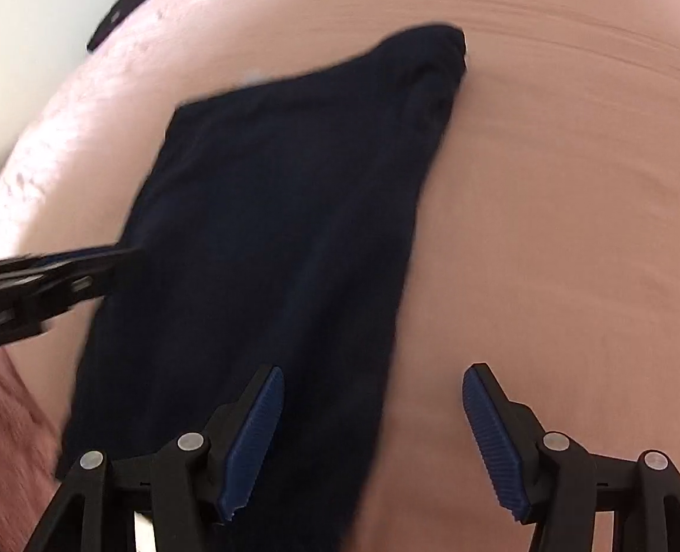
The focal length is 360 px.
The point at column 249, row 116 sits 24.3 cm from the camera.
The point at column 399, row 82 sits 21.1 cm from the camera.
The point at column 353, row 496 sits 13.6 cm from the camera.
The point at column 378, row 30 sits 29.0 cm from the camera.
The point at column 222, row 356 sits 17.7 cm from the camera.
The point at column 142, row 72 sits 44.7 cm from the camera.
